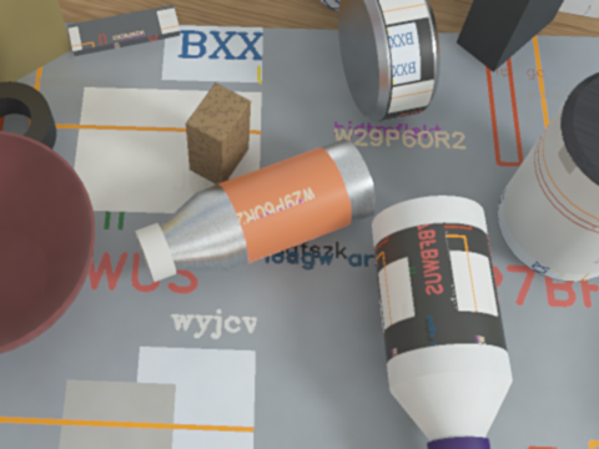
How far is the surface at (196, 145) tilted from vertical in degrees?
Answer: 0 deg
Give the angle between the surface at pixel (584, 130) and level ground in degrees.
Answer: 0 deg
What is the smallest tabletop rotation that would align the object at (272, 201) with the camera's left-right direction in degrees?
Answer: 24 deg
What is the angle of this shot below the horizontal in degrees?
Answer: 65 deg
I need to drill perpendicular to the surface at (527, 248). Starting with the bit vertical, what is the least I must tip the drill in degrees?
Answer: 90 deg
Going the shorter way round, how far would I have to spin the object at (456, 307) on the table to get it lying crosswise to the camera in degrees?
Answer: 86 deg
